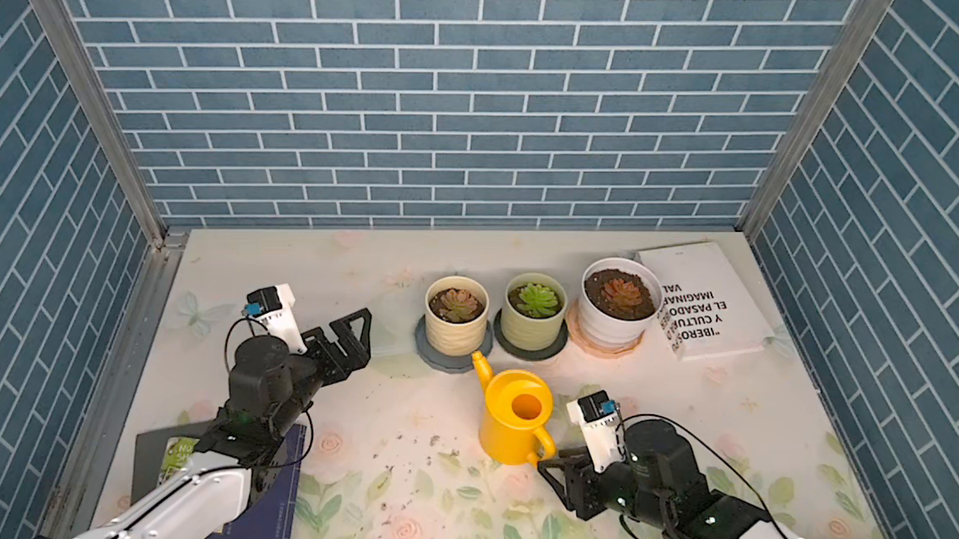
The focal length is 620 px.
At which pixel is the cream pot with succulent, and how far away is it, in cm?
(457, 302), 101.0 cm
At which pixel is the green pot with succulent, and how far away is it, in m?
(534, 304), 1.013 m
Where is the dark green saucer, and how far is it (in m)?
(500, 338), 1.057 m
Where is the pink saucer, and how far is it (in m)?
(587, 346), 1.052 m
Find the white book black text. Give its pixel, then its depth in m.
(708, 309), 1.063 m
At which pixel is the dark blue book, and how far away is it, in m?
(268, 518), 0.810 m
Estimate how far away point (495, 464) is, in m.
0.925
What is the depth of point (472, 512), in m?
0.881
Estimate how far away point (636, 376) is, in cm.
104.9
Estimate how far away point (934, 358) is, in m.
0.815
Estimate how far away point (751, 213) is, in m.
1.237
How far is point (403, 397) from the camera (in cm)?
100.7
